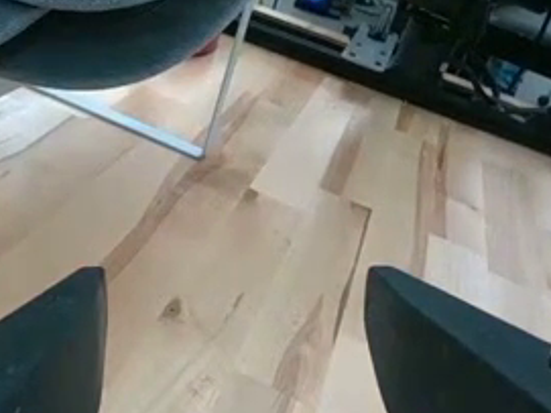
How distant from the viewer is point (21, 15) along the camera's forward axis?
0.147 m

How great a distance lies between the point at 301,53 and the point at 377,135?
0.559ft

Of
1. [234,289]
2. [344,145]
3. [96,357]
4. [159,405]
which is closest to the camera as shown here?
[96,357]

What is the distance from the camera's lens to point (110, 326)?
31.3 cm

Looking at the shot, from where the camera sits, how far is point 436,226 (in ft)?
1.635

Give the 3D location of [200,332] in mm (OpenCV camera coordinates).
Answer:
(-38, 62, 329)

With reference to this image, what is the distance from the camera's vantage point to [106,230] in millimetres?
374

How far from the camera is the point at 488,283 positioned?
1.480ft

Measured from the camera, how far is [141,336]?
31.3cm

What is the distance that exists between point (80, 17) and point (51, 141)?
11.39 inches

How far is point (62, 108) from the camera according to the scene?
0.485 m

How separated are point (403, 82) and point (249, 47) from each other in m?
0.168

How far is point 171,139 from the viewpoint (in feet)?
1.616

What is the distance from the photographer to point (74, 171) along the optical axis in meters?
0.416

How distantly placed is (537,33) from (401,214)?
499mm

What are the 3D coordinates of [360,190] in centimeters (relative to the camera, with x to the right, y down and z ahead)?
(6.2, -1.3, 51.3)

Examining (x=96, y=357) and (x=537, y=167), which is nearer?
(x=96, y=357)

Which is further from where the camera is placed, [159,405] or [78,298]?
[159,405]

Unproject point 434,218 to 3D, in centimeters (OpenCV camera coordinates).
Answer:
(11.4, 0.8, 50.7)

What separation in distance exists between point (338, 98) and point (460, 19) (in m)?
0.155

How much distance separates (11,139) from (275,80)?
0.308m

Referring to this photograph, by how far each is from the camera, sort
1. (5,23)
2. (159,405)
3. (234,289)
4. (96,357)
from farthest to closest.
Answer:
(234,289)
(159,405)
(5,23)
(96,357)

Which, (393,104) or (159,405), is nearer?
(159,405)
